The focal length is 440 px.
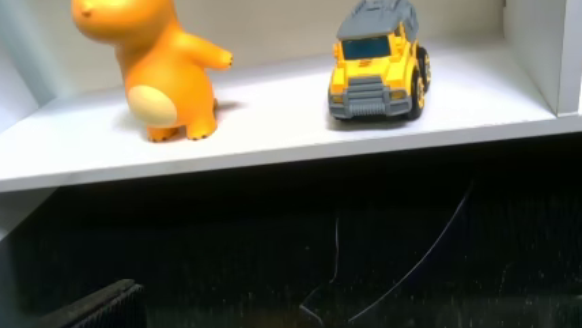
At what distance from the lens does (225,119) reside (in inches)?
15.15

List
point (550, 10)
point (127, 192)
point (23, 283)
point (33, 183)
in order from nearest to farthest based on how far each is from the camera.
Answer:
point (550, 10) < point (33, 183) < point (23, 283) < point (127, 192)

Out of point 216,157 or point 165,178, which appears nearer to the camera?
point 216,157

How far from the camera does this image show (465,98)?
1.019ft

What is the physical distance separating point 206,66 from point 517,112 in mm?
227

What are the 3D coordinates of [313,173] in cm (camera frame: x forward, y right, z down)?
(44.5, 2.4, 1.0)

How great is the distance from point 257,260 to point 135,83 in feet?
0.533

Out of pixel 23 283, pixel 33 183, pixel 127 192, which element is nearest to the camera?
pixel 33 183

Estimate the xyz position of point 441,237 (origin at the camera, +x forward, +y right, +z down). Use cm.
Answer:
(32.3, 11.4, 5.6)

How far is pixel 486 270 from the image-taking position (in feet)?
0.933

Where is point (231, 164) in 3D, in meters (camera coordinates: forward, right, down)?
(0.331, -0.043, 0.000)

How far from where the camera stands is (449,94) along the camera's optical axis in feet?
1.055

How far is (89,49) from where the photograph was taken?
0.535 metres

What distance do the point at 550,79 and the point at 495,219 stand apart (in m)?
0.112

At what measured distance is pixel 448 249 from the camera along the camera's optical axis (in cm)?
31.0

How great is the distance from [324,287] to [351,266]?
27 mm

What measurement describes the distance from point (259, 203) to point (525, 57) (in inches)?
10.30

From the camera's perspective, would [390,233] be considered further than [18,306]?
No

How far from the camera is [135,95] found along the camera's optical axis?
33.9 centimetres

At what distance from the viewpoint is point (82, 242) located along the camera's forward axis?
1.464 ft

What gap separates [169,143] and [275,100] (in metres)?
0.097

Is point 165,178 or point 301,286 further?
point 165,178

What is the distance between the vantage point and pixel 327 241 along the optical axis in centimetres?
35.4
